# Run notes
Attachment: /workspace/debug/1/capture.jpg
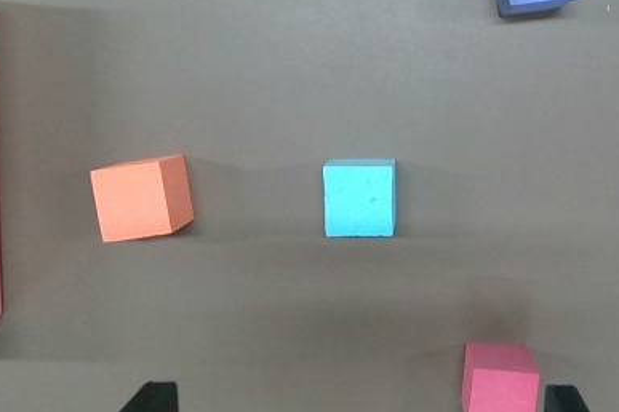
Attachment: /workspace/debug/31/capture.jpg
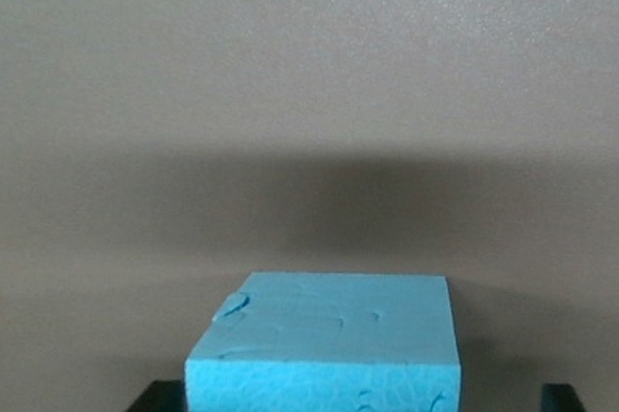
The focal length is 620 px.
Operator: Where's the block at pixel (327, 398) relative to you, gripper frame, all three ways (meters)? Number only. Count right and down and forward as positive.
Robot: [-0.006, -0.015, -0.031]
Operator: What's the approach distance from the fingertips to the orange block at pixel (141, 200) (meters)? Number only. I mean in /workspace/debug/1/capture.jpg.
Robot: 0.359
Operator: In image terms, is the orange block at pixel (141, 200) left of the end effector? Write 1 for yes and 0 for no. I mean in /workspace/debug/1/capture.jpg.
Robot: 1
